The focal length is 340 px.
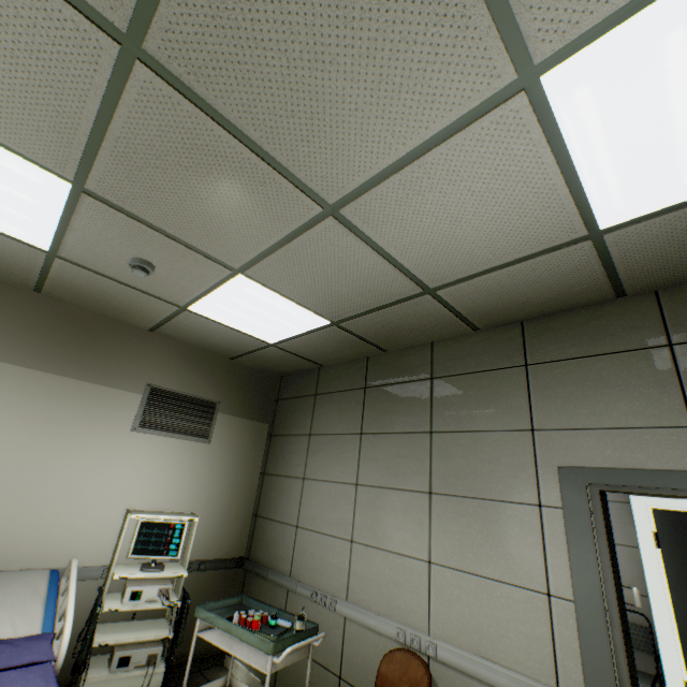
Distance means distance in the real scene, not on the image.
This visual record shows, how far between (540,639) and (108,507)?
3671 millimetres

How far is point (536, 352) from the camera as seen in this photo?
261 cm

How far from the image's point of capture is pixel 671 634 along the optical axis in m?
3.69

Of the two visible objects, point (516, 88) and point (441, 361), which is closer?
point (516, 88)

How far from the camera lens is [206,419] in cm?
415

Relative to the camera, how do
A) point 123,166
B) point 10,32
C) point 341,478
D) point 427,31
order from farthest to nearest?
1. point 341,478
2. point 123,166
3. point 10,32
4. point 427,31

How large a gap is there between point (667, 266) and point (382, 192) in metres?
1.74

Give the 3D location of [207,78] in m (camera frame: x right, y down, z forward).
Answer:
(-0.52, -1.01, 1.31)

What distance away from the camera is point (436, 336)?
3195 millimetres

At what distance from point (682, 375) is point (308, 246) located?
7.66 feet

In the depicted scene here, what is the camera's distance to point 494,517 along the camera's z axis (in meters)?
2.42

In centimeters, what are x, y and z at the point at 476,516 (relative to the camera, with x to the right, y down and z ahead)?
(97, 126, 250)

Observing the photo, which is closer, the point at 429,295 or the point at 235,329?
the point at 429,295

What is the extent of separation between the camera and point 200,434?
4062 mm

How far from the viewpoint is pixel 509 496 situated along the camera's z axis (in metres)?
2.40

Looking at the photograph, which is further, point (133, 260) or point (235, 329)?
point (235, 329)

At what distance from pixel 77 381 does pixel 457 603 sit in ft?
12.5

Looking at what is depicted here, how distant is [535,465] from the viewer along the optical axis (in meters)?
2.35

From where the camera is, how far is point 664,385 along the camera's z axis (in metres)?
2.03

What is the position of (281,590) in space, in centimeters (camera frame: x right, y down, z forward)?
(-64, 256, 356)

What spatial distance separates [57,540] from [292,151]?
3.76m

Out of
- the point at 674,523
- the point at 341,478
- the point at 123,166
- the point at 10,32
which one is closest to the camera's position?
the point at 10,32

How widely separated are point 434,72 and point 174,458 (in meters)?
4.08
